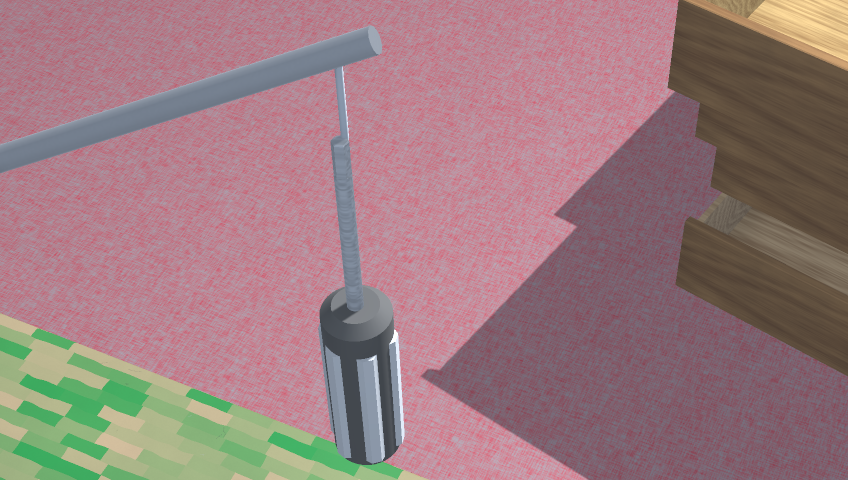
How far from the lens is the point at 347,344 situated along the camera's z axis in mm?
356

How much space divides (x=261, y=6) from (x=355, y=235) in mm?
2225

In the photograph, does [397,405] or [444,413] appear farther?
[444,413]

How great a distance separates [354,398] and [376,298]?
0.029 meters

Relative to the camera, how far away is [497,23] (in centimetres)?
246.5

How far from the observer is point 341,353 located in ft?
1.181

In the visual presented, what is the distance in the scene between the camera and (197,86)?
31.2 centimetres

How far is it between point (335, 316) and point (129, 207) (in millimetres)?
1892

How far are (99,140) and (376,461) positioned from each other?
0.121 m

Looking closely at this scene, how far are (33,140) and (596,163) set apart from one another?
76.47 inches

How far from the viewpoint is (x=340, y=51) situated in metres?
0.299

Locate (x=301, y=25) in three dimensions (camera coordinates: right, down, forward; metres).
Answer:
(-0.205, -0.359, 2.476)

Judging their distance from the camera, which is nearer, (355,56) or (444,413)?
(355,56)

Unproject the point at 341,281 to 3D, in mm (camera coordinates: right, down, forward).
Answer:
(-116, 59, 2091)

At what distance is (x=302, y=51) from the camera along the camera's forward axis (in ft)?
0.992

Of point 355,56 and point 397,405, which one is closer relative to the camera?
point 355,56

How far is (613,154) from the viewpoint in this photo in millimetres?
2249

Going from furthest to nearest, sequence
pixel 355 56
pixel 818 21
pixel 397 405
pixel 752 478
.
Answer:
pixel 752 478, pixel 818 21, pixel 397 405, pixel 355 56

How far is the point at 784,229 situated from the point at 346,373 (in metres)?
1.649

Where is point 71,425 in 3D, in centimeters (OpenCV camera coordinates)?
(-20.4, 10.7, 85.6)

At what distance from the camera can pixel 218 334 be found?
6.669 feet

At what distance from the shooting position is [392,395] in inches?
14.91

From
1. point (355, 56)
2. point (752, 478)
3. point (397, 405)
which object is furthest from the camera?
point (752, 478)
